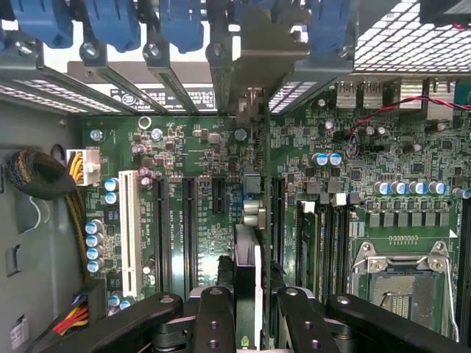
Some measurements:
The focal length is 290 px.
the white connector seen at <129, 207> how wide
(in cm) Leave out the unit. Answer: 1.3
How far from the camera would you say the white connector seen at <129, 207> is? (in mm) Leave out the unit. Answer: 193
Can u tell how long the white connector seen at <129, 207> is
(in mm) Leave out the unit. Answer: 85
